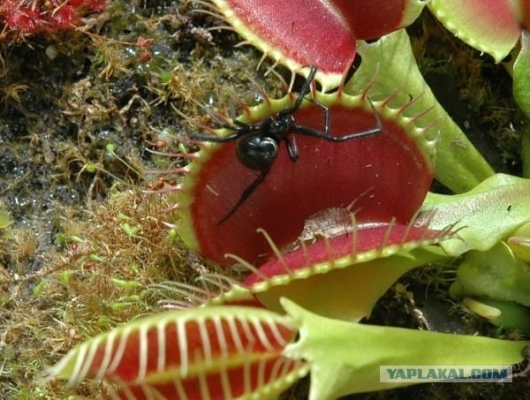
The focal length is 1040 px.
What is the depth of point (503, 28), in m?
0.116
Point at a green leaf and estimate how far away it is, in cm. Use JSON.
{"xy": [413, 86], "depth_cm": 11.8}
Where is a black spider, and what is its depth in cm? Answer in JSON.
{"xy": [271, 137], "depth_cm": 10.4}
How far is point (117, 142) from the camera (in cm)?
12.9
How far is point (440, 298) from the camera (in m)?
0.121
